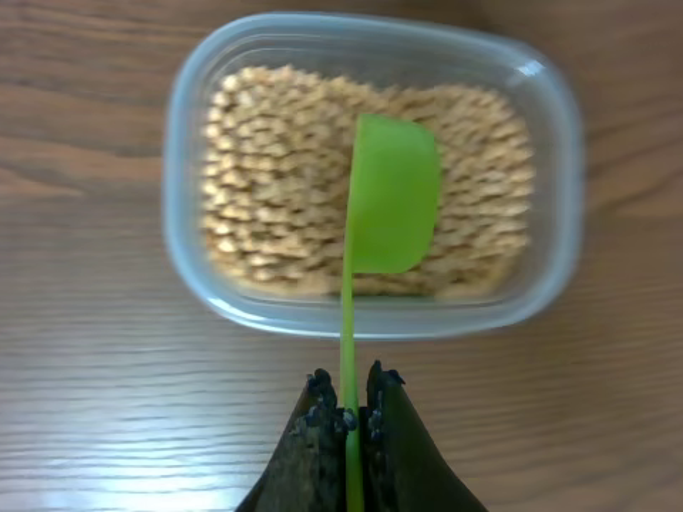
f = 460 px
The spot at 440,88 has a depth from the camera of 20.5 cm.
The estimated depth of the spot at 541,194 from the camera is 19.7 cm.
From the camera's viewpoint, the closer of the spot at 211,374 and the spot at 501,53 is the spot at 501,53.
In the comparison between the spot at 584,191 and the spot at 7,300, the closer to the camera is the spot at 7,300.
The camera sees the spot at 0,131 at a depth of 21.6 cm.
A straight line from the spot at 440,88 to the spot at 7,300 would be 22.4 cm long.
